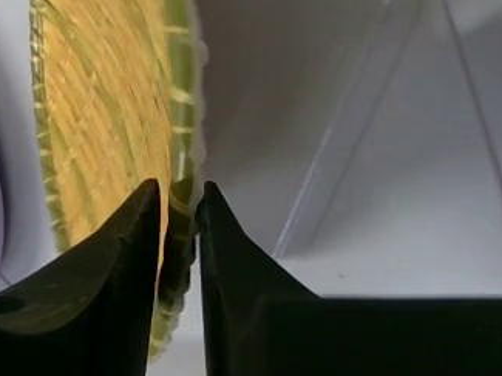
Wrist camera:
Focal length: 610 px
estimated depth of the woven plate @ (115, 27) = 19.6 cm.
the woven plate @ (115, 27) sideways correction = Left by 2.3 cm.
